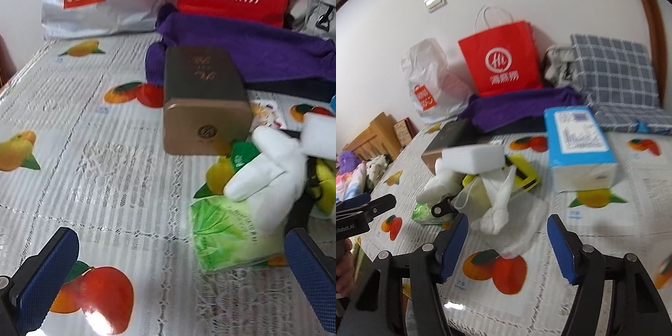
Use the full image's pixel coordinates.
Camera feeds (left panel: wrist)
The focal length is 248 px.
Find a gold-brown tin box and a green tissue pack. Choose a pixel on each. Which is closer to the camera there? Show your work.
Gold-brown tin box: pixel (205, 103), depth ≈ 20.6 cm
Green tissue pack: pixel (226, 234), depth ≈ 17.0 cm
Depths: 17.0 < 20.6
Closer to the camera: green tissue pack
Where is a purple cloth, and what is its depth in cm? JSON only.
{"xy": [246, 49], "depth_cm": 41.1}
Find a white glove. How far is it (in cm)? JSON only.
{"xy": [267, 176], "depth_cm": 17.4}
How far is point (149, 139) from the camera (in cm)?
26.0
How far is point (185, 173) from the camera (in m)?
0.23
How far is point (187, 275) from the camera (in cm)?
17.3
